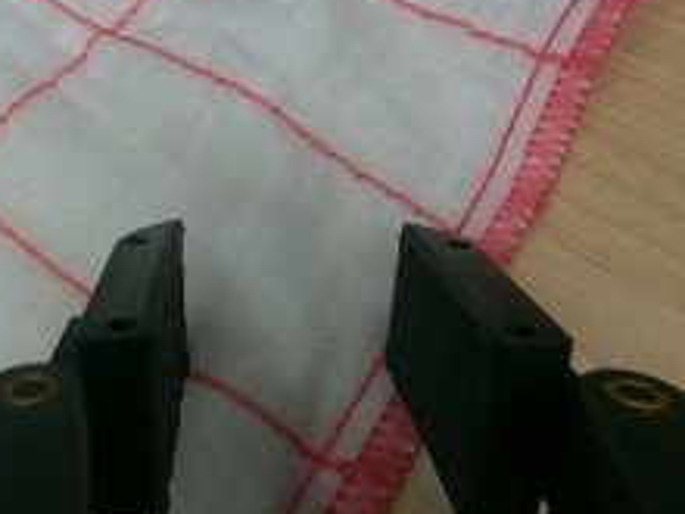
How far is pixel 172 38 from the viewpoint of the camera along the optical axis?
13.7 cm

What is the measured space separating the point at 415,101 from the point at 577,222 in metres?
0.04

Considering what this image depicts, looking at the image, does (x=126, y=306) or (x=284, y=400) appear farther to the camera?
(x=284, y=400)

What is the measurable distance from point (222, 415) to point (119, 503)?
35mm

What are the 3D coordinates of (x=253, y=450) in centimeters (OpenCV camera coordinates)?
(-1.4, 3.0, 10.3)

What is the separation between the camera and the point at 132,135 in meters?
0.12

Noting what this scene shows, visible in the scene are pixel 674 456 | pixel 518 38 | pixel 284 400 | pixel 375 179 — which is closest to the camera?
pixel 674 456

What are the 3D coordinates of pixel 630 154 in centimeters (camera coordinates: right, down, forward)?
(5.5, -2.0, 14.2)

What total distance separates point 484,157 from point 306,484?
71 mm

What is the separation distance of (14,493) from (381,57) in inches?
4.58

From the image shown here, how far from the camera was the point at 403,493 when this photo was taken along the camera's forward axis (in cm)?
10.5

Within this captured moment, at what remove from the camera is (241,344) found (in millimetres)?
110

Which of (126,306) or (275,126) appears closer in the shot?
(126,306)

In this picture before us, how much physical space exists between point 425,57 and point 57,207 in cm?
8.1

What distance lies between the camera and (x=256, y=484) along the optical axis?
0.10m

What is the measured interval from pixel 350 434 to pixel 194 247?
0.04m

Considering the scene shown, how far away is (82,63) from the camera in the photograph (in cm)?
13.1

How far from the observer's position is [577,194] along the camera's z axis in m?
0.14

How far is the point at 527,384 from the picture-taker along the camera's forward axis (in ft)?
0.24

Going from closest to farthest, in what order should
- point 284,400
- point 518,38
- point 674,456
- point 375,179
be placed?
point 674,456
point 284,400
point 375,179
point 518,38

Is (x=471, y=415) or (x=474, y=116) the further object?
(x=474, y=116)

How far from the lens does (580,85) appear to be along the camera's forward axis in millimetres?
148

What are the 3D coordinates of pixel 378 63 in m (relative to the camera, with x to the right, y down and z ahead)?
(0.007, -0.040, 0.143)
